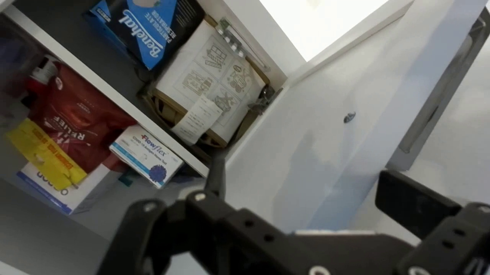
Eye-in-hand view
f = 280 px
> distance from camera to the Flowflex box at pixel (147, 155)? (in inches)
The camera is 19.9 inches from the Flowflex box at pixel (147, 155).
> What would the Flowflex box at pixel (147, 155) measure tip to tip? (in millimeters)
About 117 millimeters, I think.
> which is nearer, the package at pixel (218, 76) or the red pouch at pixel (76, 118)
It looks like the red pouch is nearer.
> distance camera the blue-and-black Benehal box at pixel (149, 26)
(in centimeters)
Approximately 50.7 centimeters.
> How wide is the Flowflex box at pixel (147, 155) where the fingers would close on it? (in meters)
0.065 meters, roughly.
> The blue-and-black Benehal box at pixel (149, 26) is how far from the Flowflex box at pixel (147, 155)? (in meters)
Looks like 0.232 meters.
